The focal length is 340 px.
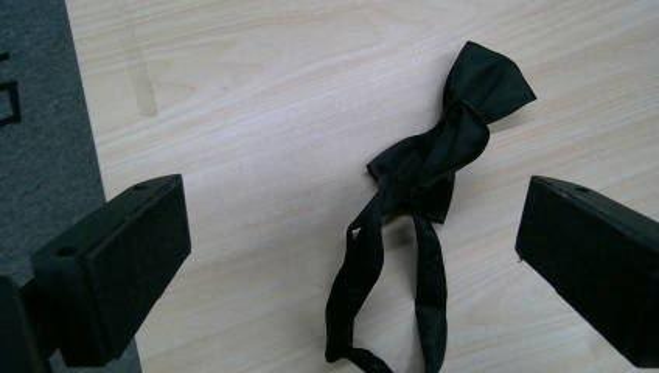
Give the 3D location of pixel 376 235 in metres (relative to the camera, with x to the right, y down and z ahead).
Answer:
(0.019, 0.020, 0.137)

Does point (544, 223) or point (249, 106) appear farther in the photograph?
point (249, 106)

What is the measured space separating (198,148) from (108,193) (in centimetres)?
5.3

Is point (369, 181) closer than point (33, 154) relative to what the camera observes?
Yes

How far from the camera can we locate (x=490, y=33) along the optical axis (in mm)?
204

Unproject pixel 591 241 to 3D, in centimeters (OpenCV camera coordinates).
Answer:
(5.6, 1.2, 7.1)

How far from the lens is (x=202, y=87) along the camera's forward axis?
0.194 metres

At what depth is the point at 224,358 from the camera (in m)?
0.160

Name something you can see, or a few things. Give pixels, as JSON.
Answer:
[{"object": "bow tie", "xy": [435, 168]}]

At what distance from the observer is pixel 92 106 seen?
191 millimetres

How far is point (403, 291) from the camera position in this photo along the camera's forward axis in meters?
0.169

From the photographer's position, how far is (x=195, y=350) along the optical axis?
0.528 ft

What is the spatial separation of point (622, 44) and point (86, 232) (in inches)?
11.12

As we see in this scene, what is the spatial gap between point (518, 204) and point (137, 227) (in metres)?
0.179

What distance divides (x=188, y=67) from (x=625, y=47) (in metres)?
0.263

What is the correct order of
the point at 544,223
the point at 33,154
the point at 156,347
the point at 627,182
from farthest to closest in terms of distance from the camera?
the point at 33,154
the point at 627,182
the point at 156,347
the point at 544,223

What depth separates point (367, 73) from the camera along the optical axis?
19.7 cm

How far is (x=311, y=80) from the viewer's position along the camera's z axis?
0.196 m
